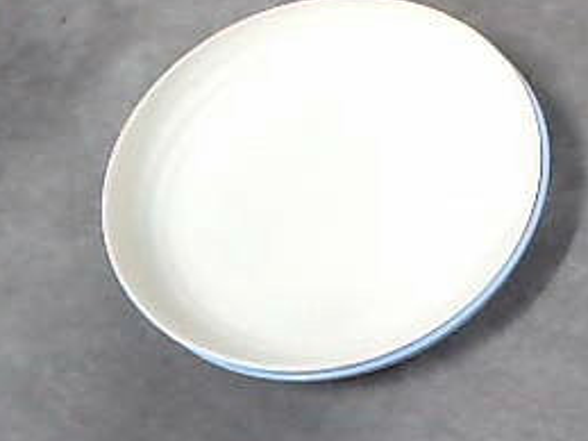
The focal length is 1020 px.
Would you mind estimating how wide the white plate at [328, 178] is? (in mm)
The real width of the white plate at [328, 178] is roughly 196 millimetres.
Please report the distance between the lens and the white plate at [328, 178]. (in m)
Looking through the camera, the white plate at [328, 178] is about 0.487 metres away.
